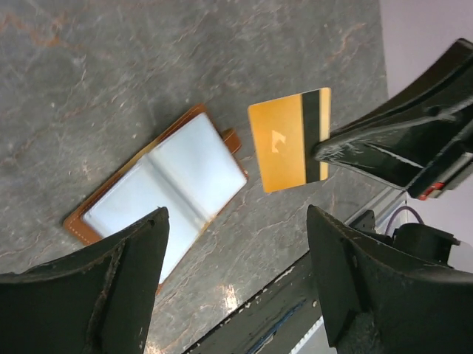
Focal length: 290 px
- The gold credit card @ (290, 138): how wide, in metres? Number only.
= 0.054
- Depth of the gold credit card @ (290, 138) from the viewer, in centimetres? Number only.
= 20.1
